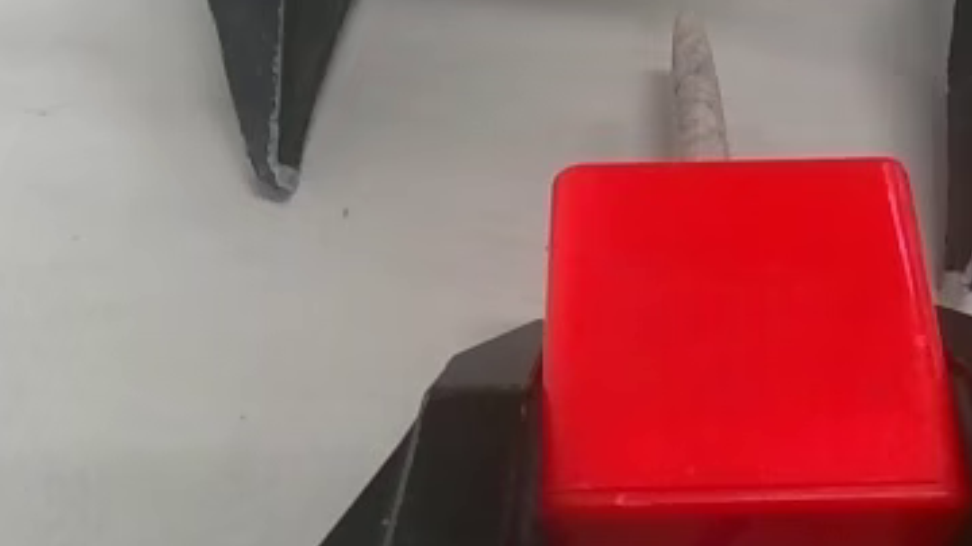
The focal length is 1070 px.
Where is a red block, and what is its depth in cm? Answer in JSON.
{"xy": [746, 379], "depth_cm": 7.6}
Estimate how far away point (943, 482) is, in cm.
7.1
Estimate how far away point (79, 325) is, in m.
0.107
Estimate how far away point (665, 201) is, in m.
0.084
